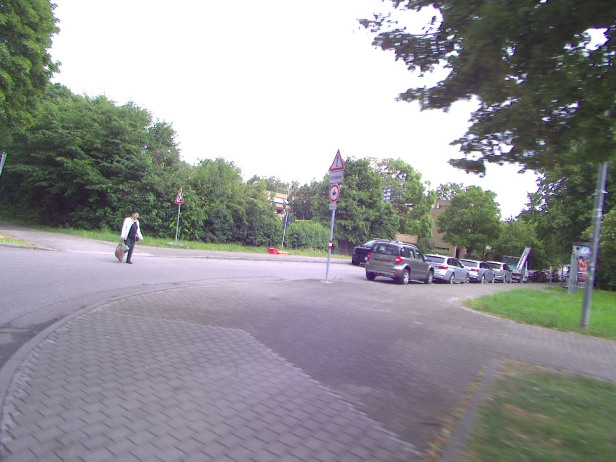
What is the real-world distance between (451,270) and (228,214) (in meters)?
13.9

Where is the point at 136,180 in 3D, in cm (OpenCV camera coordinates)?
(-987, -278, 2183)

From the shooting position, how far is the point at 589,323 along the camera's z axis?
25.0 ft

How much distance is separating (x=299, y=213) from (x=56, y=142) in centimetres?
5408

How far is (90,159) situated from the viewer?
20.9m

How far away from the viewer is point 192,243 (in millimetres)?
21720

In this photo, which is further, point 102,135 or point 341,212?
point 341,212

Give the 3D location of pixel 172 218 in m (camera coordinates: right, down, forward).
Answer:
(-7.90, -0.67, 22.13)

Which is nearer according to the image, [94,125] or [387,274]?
[387,274]

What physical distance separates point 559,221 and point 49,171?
134ft

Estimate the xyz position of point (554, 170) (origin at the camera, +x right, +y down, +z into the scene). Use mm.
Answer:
(3822, -904, 5960)

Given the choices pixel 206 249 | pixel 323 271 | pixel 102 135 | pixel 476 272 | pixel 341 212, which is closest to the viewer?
pixel 323 271

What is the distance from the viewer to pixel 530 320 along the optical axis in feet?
26.6

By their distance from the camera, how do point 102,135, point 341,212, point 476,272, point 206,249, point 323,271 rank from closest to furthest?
point 323,271 < point 206,249 < point 102,135 < point 476,272 < point 341,212

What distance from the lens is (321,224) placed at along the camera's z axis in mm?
34991

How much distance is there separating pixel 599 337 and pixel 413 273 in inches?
347

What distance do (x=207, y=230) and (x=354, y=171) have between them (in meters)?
18.8

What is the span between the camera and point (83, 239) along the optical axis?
16987 millimetres

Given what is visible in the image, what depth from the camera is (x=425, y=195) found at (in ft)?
217

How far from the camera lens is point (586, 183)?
36072 millimetres

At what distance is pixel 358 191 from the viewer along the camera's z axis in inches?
1477

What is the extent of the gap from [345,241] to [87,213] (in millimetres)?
23599

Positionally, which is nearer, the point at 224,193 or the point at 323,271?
the point at 323,271
